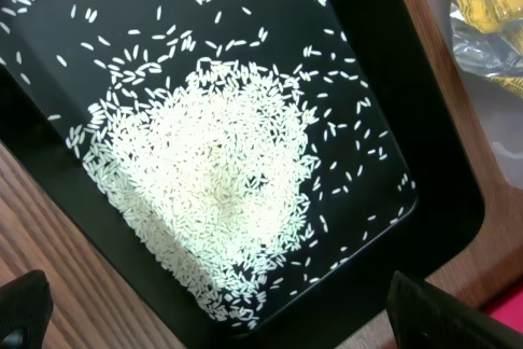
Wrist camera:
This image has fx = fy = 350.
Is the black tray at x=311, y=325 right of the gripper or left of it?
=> Right
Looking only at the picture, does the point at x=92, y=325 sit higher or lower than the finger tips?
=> Lower
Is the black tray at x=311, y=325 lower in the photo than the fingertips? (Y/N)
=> Y
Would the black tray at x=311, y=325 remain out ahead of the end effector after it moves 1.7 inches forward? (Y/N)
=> Y
